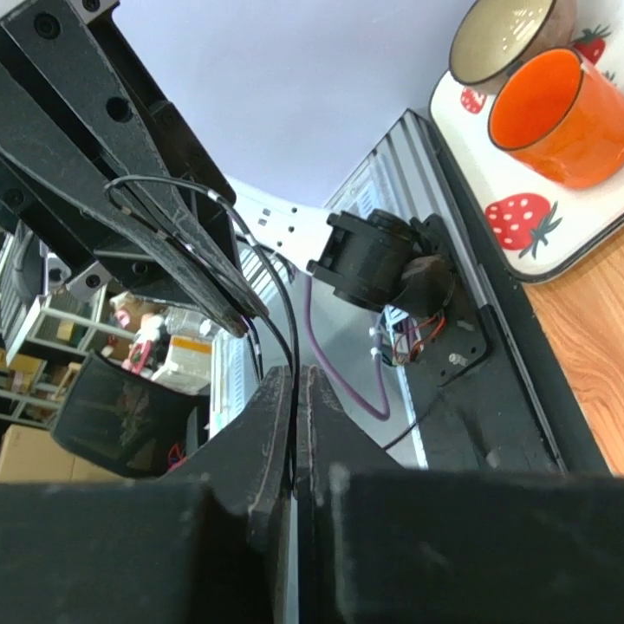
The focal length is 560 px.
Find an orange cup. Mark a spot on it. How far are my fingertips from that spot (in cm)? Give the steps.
Where the fingertips would meet: pixel (292, 374), depth: about 14.9 cm
Orange cup: pixel (565, 120), depth: about 40.7 cm
Ahead = object depth - fingertip depth = 40.7 - 14.9 = 25.8 cm
Right of the fingertips: about 20.0 cm
Down from the fingertips: about -15.7 cm
Distance = sqrt(ahead^2 + right^2 + down^2) = sqrt(25.8^2 + 20.0^2 + (-15.7)^2) = 36.2 cm
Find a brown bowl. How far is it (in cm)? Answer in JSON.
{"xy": [511, 29], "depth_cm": 54.3}
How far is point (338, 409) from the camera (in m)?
0.105
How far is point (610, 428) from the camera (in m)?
0.397
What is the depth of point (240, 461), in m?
0.081
